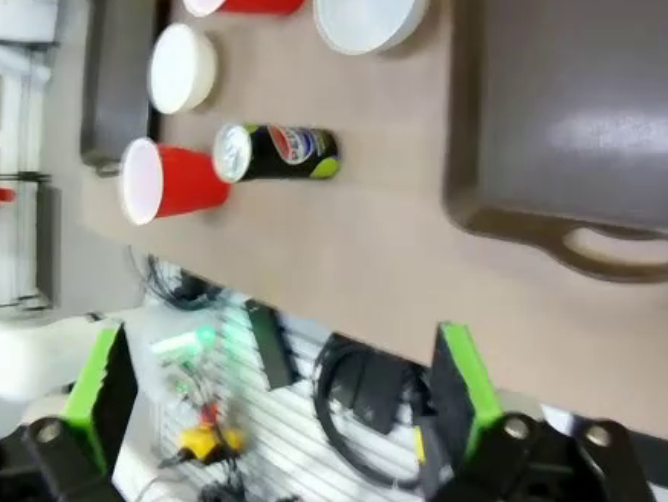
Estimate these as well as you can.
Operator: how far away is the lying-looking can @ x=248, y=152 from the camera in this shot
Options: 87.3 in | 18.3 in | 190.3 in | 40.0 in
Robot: 18.3 in
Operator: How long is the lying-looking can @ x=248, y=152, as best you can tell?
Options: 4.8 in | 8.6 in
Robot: 4.8 in
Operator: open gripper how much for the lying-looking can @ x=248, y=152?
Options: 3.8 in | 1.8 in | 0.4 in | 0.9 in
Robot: 1.8 in
